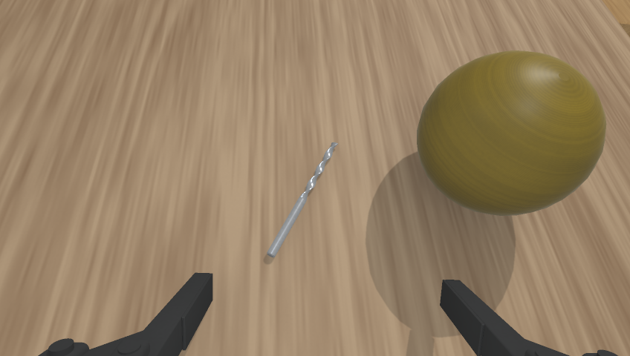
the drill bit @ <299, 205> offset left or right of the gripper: left 1.1 cm
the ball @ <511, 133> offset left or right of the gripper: right 5.9 cm
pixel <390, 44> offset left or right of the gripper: right 4.5 cm
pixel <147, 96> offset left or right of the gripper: left 8.6 cm
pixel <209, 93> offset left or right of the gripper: left 5.7 cm
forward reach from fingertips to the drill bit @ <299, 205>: 2.6 cm
